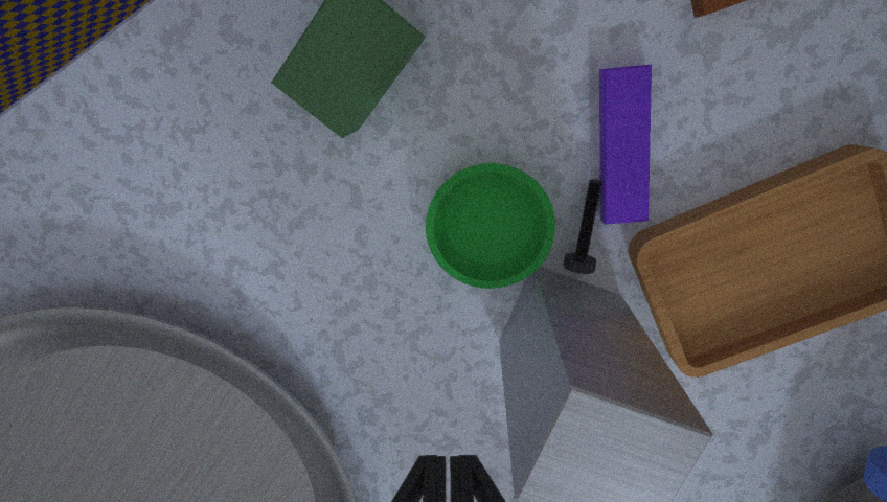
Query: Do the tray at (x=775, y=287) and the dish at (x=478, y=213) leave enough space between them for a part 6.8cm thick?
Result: No.
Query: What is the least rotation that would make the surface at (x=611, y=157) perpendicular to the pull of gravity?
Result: About 2 degrees.
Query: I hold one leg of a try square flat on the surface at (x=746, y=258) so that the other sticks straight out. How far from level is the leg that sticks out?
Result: About 90 degrees.
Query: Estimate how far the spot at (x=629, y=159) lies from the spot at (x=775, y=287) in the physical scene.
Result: About 9.4cm.
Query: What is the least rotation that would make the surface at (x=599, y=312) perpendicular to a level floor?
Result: About 0 degrees.
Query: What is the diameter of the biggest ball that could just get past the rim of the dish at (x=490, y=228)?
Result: About 5.0cm.
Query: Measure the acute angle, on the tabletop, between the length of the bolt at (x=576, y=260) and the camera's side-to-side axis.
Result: About 84 degrees.
